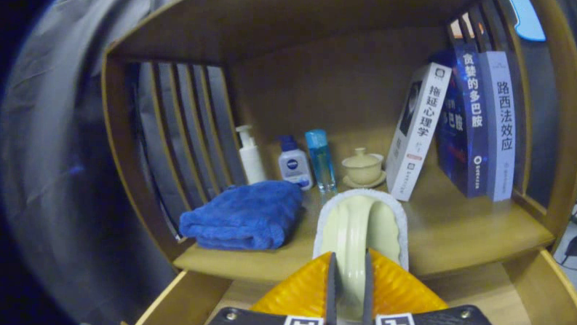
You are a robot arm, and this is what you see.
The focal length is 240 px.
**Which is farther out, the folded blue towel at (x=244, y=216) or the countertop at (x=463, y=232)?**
I think the folded blue towel.

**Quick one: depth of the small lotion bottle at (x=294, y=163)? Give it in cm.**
Roughly 49.9 cm from the viewpoint.

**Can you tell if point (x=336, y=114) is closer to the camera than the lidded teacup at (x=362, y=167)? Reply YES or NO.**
NO

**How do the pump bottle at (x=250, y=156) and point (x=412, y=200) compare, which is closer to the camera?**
That would be point (x=412, y=200).

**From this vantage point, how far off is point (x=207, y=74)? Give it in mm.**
487 mm from the camera.

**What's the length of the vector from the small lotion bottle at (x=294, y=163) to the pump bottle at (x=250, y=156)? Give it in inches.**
Best guess: 4.0 in.

